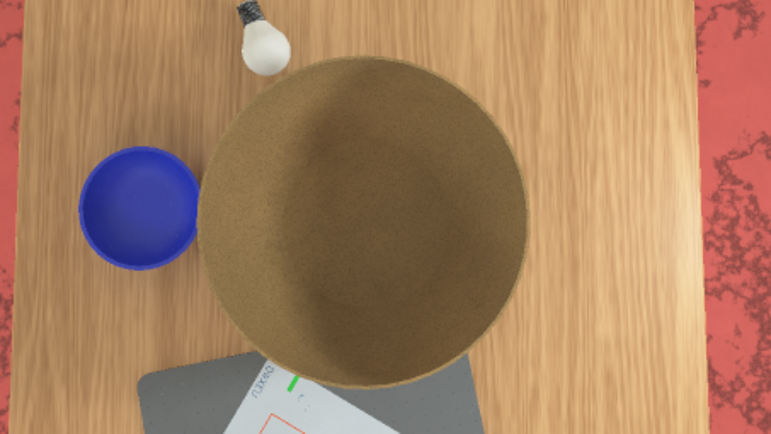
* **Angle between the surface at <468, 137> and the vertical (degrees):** 20
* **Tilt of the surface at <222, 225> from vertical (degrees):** 13
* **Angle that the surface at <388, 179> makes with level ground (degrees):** 0
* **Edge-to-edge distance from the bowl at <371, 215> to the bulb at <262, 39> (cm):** 4
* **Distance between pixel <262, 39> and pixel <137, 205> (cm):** 15
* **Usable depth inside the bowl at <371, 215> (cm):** 10
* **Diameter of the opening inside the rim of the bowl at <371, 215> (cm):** 19
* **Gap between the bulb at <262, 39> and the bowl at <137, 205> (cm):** 8
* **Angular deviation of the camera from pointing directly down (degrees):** 2
